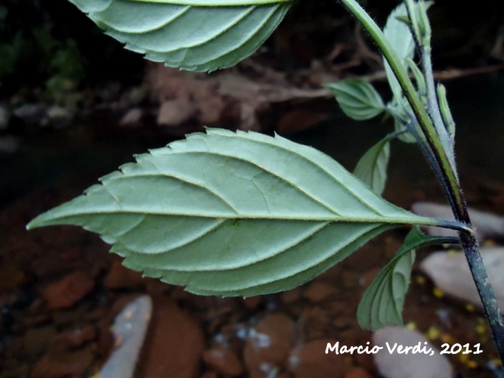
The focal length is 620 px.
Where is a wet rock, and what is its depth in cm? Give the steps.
Location: (68, 290)
Opposite edges: (46, 300), (92, 280)
Span in pixels = sqrt((92 - 46)^2 + (300 - 280)^2) = 50 px
Actual span: about 8.0 cm
Depth = focal length * actual span / span in pixels = 620 * 8.0 / 50 = 99.2 cm
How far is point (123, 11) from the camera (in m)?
0.42
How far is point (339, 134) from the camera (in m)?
1.35
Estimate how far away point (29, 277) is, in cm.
103.0
